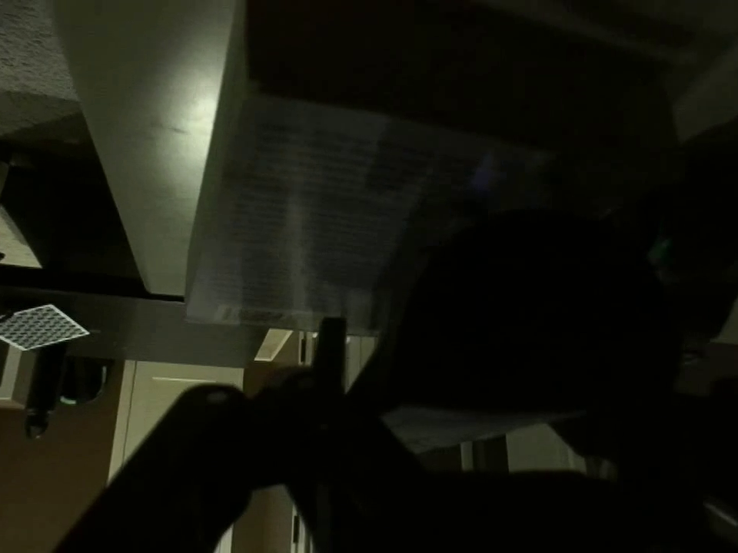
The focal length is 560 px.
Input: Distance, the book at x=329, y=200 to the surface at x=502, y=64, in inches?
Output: approx. 2.0 inches
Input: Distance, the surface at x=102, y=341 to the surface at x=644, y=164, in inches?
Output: approx. 74.4 inches
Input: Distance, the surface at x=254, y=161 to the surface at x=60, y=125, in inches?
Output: approx. 57.3 inches
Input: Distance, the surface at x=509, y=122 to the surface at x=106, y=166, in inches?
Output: approx. 5.3 inches
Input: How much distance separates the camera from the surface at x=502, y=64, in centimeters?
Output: approx. 12.5 centimeters
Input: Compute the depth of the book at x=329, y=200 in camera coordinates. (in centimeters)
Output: approx. 14.2 centimeters
